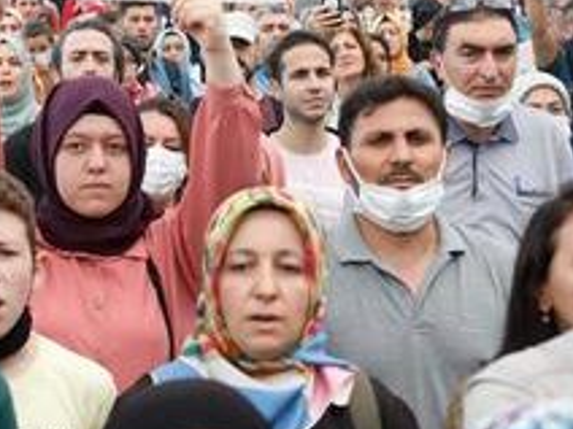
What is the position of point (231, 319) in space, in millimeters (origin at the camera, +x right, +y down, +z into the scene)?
(-126, 239, 3717)

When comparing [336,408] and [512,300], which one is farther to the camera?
[512,300]

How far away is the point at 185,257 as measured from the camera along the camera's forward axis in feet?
15.6

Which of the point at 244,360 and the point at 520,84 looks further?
the point at 520,84

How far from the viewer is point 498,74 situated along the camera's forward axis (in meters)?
5.88

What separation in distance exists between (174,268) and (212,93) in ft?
1.71

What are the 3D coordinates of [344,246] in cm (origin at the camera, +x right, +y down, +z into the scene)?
(16, 9, 455)

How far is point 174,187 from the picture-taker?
5888 millimetres

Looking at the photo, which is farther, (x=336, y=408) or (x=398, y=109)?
(x=398, y=109)

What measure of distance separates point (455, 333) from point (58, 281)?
1.09 m

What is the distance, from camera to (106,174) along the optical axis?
15.4ft

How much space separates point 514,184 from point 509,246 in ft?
2.98

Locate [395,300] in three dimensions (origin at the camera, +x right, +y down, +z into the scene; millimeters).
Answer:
(289, 231, 4436)

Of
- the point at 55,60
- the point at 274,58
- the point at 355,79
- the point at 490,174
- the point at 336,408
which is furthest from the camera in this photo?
the point at 55,60

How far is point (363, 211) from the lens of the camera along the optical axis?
4621 mm

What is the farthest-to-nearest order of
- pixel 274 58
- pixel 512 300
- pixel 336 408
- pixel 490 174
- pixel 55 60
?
1. pixel 55 60
2. pixel 274 58
3. pixel 490 174
4. pixel 512 300
5. pixel 336 408

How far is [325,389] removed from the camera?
358 centimetres

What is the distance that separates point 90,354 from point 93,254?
0.43 meters

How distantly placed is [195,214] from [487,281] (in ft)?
2.77

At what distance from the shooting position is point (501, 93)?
5847 mm

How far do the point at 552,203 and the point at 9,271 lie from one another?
1381 mm

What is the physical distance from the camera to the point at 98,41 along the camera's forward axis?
7.93 m

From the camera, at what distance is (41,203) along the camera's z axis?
4.89m
